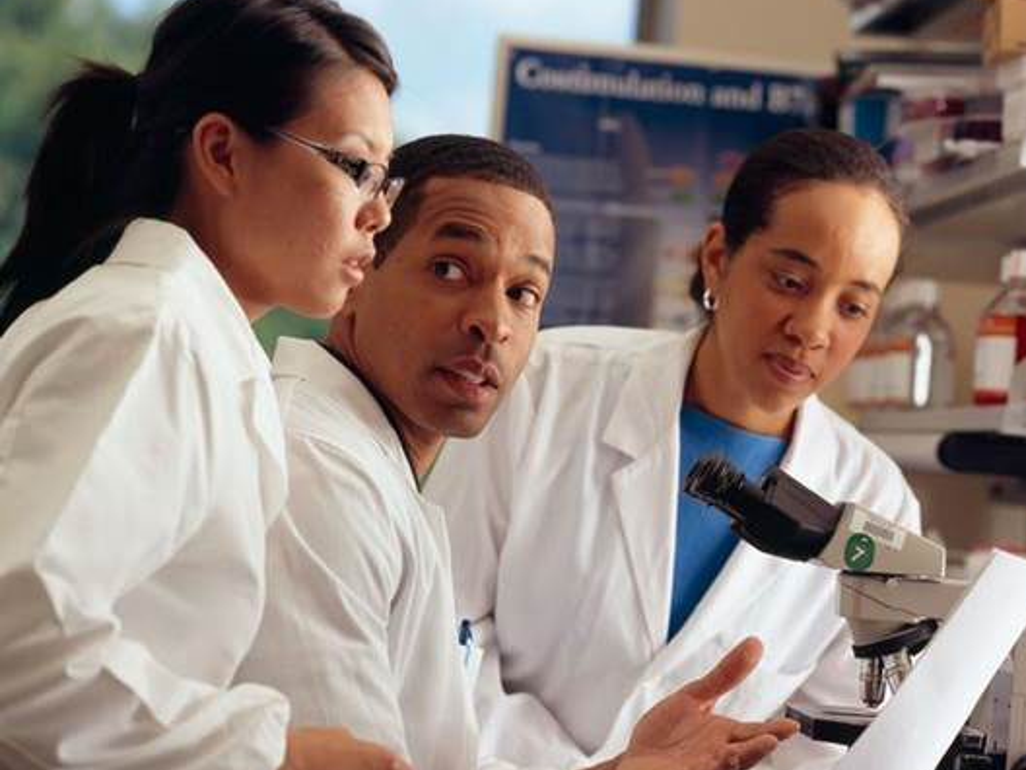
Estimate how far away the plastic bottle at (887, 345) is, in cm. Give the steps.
Endpoints: (897, 283), (897, 405)
Real size ≈ 21.8 cm
Apparent size = 405 - 283 = 122 px
Focal length ≈ 1760 px
Depth = focal length · real size / apparent size = 1760 · 21.8 / 122 = 314.5 cm
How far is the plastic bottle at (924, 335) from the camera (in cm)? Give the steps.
Endpoints: (920, 278), (920, 408)
Real size ≈ 23.2 cm
Apparent size = 408 - 278 = 130 px
Depth = focal length · real size / apparent size = 1760 · 23.2 / 130 = 314.1 cm
